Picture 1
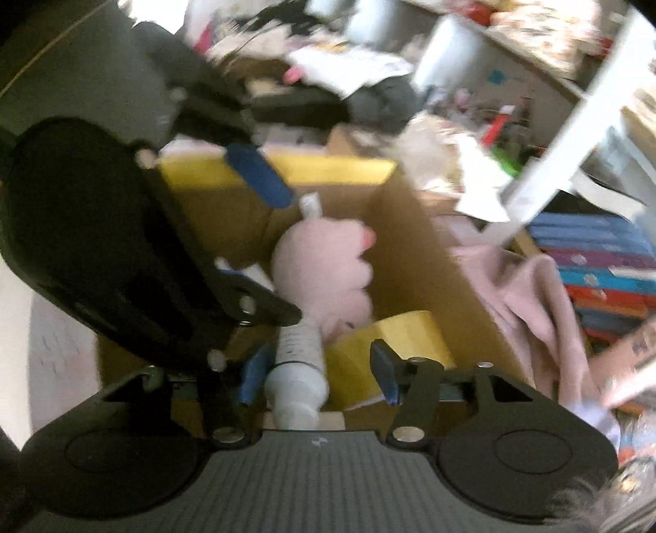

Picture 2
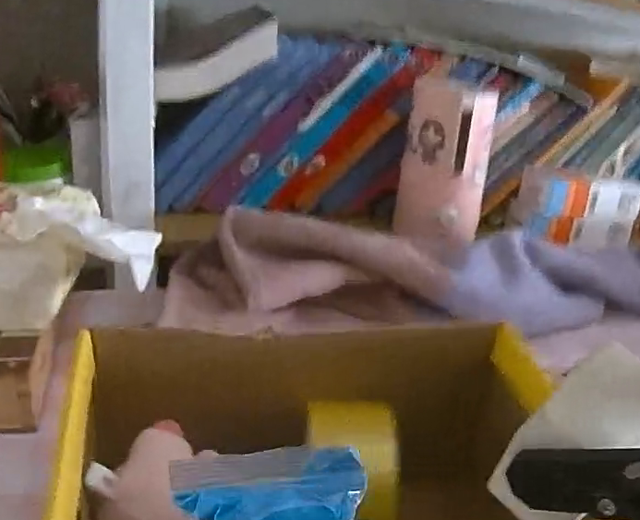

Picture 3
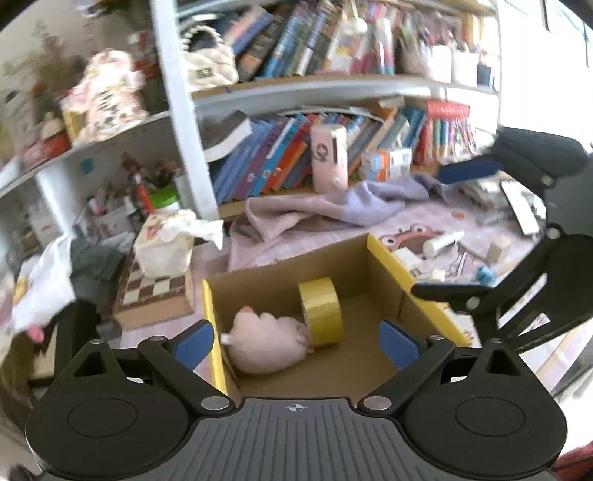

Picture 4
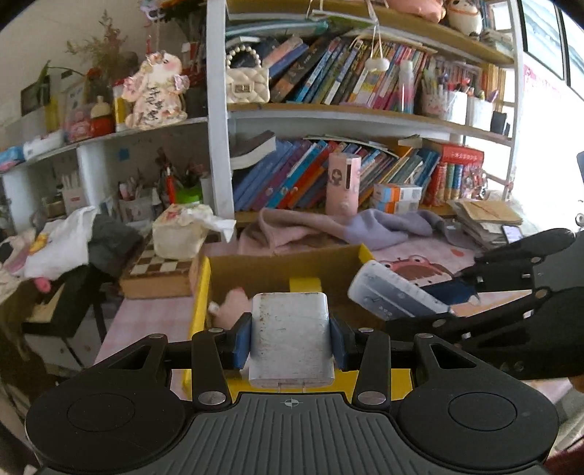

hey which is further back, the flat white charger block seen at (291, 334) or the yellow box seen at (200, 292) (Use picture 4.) The yellow box
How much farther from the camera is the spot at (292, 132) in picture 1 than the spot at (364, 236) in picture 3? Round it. 15 cm
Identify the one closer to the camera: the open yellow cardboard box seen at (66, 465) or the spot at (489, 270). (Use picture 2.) The open yellow cardboard box seen at (66, 465)
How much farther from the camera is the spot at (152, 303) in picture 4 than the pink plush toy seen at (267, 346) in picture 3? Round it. 13 cm
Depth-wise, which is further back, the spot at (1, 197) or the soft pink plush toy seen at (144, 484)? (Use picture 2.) The spot at (1, 197)
